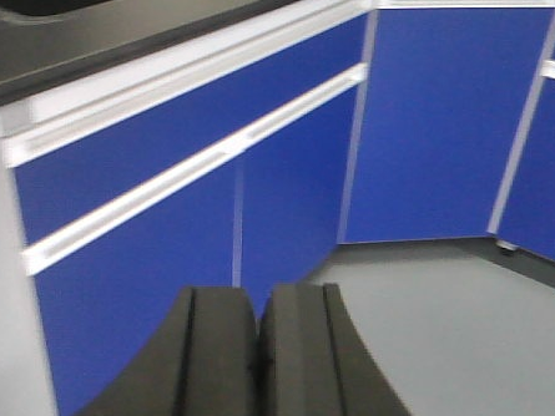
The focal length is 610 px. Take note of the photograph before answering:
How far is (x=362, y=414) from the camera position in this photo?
0.084 meters

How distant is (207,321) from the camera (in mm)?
108

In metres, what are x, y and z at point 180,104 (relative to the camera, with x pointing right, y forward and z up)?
(-0.127, 0.792, 0.136)

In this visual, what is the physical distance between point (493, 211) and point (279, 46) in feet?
2.686

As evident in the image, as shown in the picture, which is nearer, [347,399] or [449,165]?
[347,399]

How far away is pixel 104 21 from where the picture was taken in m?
0.698

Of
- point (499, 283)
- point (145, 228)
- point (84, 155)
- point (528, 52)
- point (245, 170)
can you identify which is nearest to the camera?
point (84, 155)

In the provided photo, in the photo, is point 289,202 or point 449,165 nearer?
point 289,202

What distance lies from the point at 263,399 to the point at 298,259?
4.102 ft

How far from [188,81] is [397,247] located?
3.171 ft

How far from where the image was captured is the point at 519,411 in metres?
1.202

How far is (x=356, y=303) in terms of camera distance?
143.0 centimetres

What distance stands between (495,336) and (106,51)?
108.0 cm

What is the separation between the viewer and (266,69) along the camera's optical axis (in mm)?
942

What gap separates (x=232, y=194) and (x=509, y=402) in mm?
686

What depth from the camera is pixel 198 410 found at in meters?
0.087

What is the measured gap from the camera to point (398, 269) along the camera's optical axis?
1.541 metres

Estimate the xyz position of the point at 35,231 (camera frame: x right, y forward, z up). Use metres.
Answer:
(-0.260, 0.659, -0.025)

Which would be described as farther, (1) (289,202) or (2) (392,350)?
(2) (392,350)

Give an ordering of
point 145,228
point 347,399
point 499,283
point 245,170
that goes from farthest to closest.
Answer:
1. point 499,283
2. point 245,170
3. point 145,228
4. point 347,399

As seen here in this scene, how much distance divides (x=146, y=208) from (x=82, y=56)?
0.844 feet

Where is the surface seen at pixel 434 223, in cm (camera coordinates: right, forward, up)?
(38.5, 152.5, -3.7)

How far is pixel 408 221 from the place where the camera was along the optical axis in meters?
1.507
